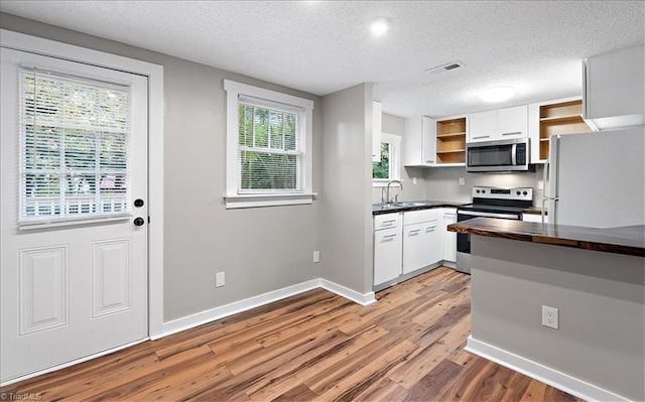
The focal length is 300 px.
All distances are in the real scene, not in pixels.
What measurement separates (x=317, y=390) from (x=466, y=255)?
9.98ft

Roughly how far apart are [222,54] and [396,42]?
4.49ft

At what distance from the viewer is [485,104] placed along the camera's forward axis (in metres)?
3.87

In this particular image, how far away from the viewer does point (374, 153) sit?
3.34 m

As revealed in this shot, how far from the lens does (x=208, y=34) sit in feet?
6.81

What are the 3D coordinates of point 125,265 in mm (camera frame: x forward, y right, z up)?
(2268, -1493, -489)

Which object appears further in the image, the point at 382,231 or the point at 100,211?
the point at 382,231

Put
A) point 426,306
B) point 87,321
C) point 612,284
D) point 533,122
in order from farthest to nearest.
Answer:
point 533,122 → point 426,306 → point 87,321 → point 612,284

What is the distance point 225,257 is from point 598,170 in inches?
121

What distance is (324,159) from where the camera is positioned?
3.56 meters

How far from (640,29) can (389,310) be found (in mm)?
2796

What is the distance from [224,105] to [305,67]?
2.70 feet

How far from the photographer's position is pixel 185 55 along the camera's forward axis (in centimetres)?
244

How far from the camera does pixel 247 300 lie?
2.95m

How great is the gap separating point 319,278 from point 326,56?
7.89ft

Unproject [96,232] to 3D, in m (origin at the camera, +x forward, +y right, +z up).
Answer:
(2.15, -1.63, -0.22)

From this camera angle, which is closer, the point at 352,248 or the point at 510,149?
the point at 352,248

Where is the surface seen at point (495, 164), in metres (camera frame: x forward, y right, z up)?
(4.01, 2.32, 0.49)

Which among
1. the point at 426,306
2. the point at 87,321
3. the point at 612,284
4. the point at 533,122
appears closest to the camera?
the point at 612,284

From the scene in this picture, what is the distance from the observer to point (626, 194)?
2082 millimetres

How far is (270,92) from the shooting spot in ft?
10.0

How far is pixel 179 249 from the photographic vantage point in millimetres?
2525

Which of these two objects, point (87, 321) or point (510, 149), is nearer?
point (87, 321)
